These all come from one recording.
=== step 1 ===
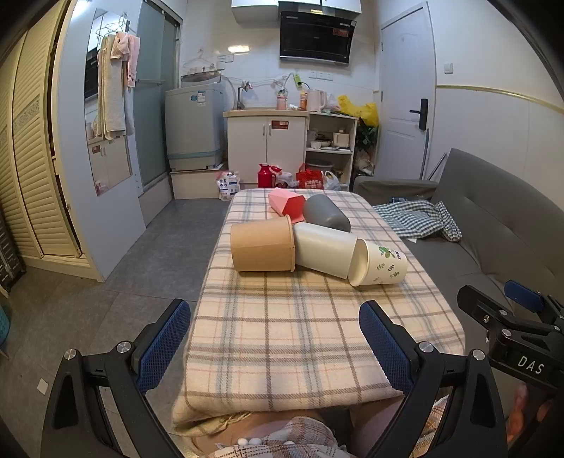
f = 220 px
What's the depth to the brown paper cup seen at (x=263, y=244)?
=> 29.2cm.
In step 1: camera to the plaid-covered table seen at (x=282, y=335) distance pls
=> 24.1cm.
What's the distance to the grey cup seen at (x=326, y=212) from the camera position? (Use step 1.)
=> 38.6cm.
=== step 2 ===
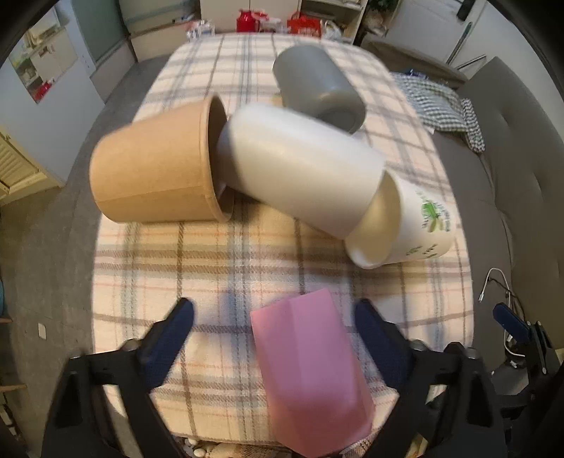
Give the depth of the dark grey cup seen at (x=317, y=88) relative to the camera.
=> 14.1cm.
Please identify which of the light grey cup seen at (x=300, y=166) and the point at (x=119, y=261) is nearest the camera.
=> The light grey cup seen at (x=300, y=166).
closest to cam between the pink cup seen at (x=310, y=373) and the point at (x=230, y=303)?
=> The pink cup seen at (x=310, y=373).
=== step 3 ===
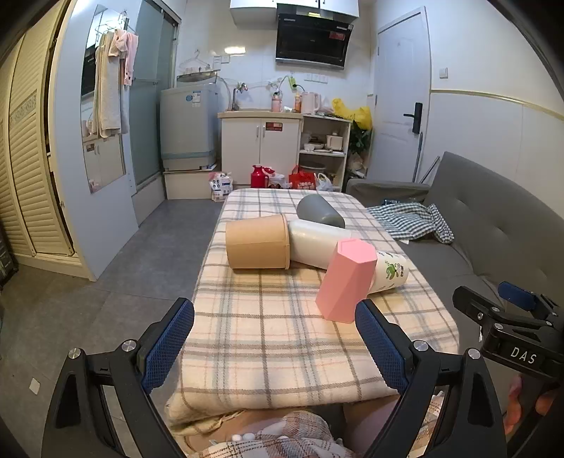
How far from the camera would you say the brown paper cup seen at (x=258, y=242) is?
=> 29.4cm.
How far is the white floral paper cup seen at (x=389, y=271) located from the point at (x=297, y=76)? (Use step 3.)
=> 228.6cm.
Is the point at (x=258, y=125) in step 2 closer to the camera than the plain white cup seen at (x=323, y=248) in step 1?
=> Yes.
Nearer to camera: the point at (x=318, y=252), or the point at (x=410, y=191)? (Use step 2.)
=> The point at (x=410, y=191).
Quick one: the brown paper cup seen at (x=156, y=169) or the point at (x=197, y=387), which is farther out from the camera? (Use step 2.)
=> The point at (x=197, y=387).
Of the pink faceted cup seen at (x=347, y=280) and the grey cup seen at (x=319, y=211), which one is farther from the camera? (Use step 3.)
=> The grey cup.
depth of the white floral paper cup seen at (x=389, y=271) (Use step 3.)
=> 26.8cm.
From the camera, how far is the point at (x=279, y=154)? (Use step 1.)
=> 183.1cm.
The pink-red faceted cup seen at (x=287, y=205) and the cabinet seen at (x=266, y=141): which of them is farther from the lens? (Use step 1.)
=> The cabinet.
